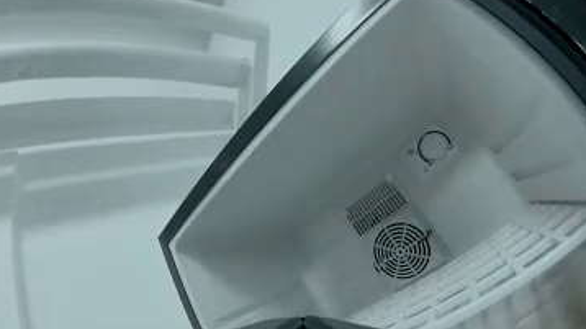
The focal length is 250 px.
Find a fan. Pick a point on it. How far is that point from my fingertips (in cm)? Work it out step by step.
Where the fingertips would meet: at (290, 313), depth ≈ 10.7 cm
Fan: at (403, 254), depth ≈ 33.7 cm
Forward = object depth - fingertip depth = 33.7 - 10.7 = 23.0 cm
Right of the fingertips ≈ 14.7 cm
Down from the fingertips ≈ 2.9 cm
Straight-line distance = √(forward² + right² + down²) = √(23.0² + 14.7² + 2.9²) = 27.4 cm
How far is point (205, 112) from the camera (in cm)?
107.7
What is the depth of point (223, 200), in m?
0.254
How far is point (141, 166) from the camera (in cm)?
85.4
